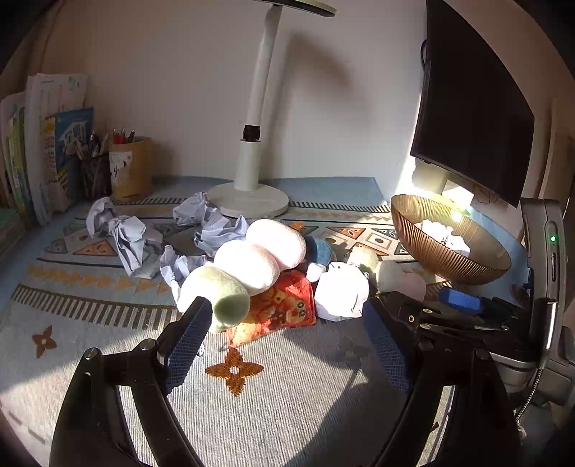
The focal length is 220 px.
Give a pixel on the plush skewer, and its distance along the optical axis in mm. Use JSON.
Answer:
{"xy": [244, 266], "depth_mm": 151}

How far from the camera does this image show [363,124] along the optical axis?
1.549ft

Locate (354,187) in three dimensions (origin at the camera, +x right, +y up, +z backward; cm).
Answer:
(17.6, 13.3, -53.1)

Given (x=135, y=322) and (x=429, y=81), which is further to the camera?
(x=429, y=81)

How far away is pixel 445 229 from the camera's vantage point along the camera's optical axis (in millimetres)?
335

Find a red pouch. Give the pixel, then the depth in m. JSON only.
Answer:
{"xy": [284, 305], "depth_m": 0.175}

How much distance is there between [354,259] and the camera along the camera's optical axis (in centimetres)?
26.1

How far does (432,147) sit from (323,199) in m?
0.32

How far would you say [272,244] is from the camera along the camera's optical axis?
0.17 m

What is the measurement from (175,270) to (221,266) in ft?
0.21

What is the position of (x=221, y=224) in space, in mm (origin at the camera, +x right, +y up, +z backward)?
(-71, 17, -241)

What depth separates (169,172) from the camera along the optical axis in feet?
1.46

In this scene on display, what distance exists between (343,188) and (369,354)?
42.8 centimetres

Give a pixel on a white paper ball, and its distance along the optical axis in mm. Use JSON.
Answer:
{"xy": [341, 291], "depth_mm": 191}

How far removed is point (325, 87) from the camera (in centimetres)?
41.0

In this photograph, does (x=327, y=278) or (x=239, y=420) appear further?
(x=327, y=278)

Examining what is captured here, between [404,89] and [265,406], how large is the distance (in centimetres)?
68.9

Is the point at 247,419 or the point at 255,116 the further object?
the point at 255,116

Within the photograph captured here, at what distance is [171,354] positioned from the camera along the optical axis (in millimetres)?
66

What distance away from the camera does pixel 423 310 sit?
0.390 ft

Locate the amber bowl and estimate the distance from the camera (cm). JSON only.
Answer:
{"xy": [449, 252], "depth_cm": 22.5}
